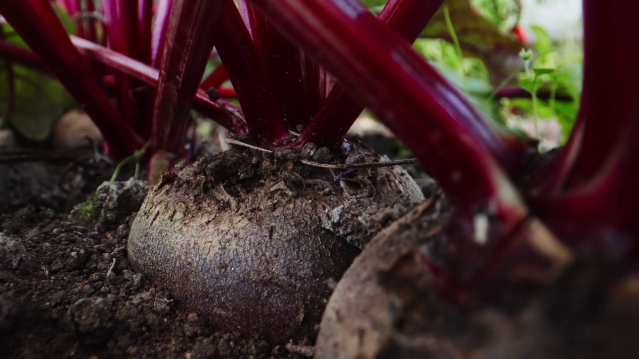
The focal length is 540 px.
Please give distance of the purple red stalk at <152, 79> from the point at <484, 227>.
~0.117 meters
is the point at <285, 221> behind the purple red stalk at <152, 79> depth-wise
no
Estimate, in the real 3D scene, the distance from the point at <340, 51> to the point at <564, 214>.
~0.044 meters
Range to the point at <484, 227>?
~0.086 meters
